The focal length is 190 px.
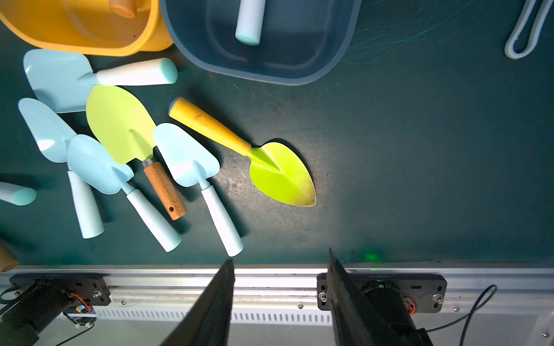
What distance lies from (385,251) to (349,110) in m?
0.22

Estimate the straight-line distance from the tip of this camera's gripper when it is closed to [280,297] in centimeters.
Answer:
31.3

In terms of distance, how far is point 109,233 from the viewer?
0.34 meters

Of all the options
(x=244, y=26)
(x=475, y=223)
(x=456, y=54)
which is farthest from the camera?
(x=475, y=223)

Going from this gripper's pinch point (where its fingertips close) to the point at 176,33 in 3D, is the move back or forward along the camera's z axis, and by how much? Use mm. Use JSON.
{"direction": "forward", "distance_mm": 74}

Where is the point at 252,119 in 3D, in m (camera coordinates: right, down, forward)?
(-0.033, -0.054, 0.255)

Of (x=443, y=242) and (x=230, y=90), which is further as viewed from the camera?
(x=443, y=242)

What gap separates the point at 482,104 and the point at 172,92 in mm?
379

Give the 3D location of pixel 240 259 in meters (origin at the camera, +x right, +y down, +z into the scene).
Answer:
(-0.063, 0.155, 0.335)

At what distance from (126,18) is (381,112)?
12.53 inches

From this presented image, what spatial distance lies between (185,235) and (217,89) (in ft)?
0.75

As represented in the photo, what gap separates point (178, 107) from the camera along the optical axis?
8.59 inches

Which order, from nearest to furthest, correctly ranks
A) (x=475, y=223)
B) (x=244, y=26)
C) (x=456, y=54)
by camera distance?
1. (x=244, y=26)
2. (x=456, y=54)
3. (x=475, y=223)

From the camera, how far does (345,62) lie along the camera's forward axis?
0.23 metres

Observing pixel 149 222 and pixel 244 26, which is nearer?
pixel 244 26

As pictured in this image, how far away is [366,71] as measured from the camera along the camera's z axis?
22.7 centimetres

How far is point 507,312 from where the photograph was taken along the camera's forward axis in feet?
1.06

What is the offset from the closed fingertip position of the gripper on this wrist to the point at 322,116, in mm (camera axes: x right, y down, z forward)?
(53, -107, 153)

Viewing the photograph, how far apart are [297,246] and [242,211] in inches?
4.10

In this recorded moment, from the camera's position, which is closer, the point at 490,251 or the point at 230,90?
the point at 230,90

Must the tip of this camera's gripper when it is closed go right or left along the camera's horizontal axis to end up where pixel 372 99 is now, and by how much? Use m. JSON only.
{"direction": "right", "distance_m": 0.110}

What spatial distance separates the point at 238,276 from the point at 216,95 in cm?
28.6

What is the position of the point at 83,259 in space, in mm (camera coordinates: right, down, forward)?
(-360, 167, 361)

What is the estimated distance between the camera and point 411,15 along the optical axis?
20.7cm

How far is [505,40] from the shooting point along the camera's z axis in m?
0.21

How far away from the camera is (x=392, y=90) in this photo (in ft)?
0.76

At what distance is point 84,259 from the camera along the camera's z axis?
0.36 m
